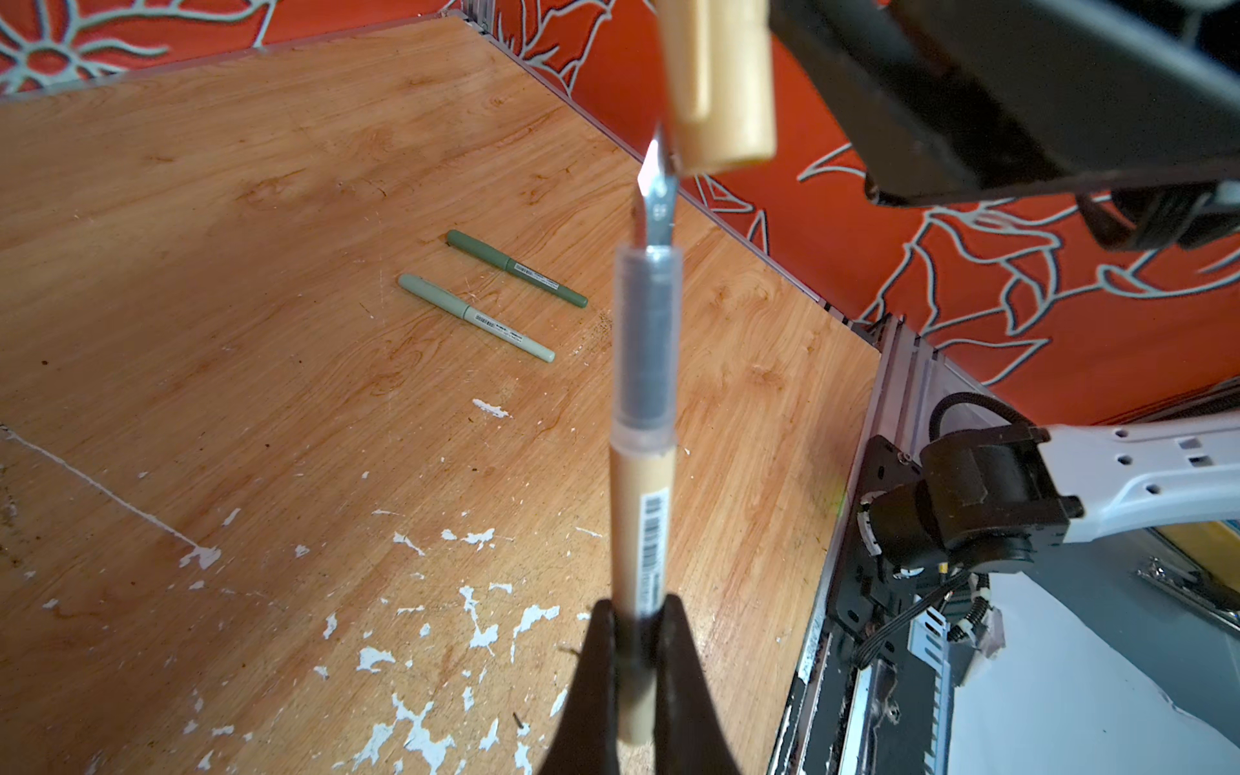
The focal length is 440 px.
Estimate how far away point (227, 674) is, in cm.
22.3
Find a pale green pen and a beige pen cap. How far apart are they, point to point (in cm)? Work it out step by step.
Pale green pen: at (428, 292), depth ≈ 36.1 cm
Beige pen cap: at (712, 33), depth ≈ 4.8 cm
Offset across the image ≈ 17.9 cm
Depth offset = 36.1 - 4.8 = 31.3 cm
Total distance = sqrt(offset across the image^2 + depth offset^2) = sqrt(17.9^2 + 31.3^2) = 36.1 cm
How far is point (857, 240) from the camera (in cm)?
57.5
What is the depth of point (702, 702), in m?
0.066
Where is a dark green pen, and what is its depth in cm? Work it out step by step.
Position in the image: (458, 240)
Edges: (447, 234), (587, 301)
Size in pixels = sqrt((587 - 447)^2 + (301 - 234)^2) = 155 px
Actual size ≈ 13.9 cm
Depth = focal length * actual size / size in pixels = 440 * 13.9 / 155 = 39.5 cm
